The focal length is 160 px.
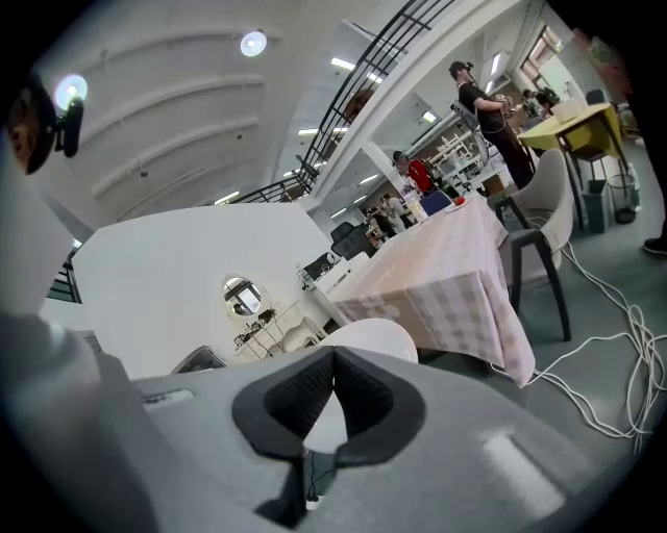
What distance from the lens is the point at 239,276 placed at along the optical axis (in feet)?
6.363

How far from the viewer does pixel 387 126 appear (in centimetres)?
261.6

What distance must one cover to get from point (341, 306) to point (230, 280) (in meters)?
1.814

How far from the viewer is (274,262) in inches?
87.53

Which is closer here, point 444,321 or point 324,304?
point 444,321

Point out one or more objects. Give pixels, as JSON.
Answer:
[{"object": "plate", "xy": [367, 336]}]

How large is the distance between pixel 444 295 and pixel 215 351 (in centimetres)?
220.1

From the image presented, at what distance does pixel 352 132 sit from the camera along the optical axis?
273.6 centimetres

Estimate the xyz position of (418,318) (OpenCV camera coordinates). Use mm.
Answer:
(263, 160, 448)

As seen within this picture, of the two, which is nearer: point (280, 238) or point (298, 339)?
point (298, 339)

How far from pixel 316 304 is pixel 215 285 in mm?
1379

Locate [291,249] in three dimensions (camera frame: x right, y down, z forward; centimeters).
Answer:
(-67.4, -27.9, 240.4)

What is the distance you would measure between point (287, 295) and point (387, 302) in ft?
6.068

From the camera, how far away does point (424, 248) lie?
0.547 metres

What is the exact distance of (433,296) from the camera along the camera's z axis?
37.0cm

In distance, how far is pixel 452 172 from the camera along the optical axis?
89.65 inches

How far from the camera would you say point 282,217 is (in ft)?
8.291

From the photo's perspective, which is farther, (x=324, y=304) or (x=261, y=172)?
(x=261, y=172)
